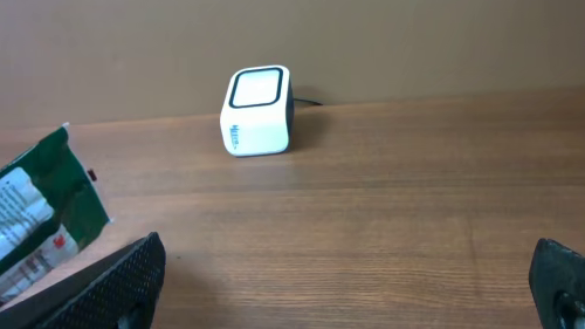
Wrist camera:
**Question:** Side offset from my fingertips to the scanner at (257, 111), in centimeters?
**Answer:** 12.1 centimeters to the left

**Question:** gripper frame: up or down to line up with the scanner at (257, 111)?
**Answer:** Down

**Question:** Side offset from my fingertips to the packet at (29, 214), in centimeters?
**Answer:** 17.1 centimeters to the left

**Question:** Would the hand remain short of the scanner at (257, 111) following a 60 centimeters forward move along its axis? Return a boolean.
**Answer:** False

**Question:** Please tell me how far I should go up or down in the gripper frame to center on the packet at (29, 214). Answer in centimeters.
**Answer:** 6.1 centimeters down

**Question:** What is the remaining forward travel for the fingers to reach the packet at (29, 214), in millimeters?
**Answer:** 89 millimeters

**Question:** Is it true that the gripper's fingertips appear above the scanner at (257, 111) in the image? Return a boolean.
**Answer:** False

